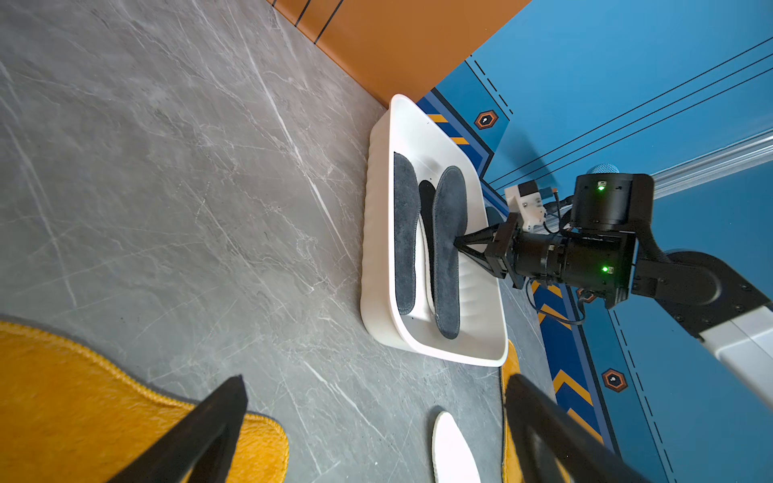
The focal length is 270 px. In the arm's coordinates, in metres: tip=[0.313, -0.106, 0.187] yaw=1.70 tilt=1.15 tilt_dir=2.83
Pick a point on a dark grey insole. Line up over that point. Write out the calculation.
Dark grey insole: pixel (406, 185)
Going straight down, the gripper lands at: (221, 392)
Error right in the picture ≈ 0.197 m
Error up in the picture ≈ 0.278 m
Picture right, in the arm's axes = (cos(yaw), sin(yaw)) = (cos(1.70), sin(1.70)) = (-0.129, 0.992)
Picture up, in the arm's axes = (-sin(yaw), cos(yaw)) = (-0.992, -0.129)
Move = error right × picture right + error up × picture up = 0.197 × (-0.129, 0.992) + 0.278 × (-0.992, -0.129) = (-0.301, 0.160) m
Goal = tip + move = (0.313, -0.106) + (-0.301, 0.160) = (0.012, 0.054) m
Distance to move = √((-0.301)² + 0.160²) = 0.341 m
Lined up before moving (within 0.02 m)? 0.341 ≥ 0.02, so no
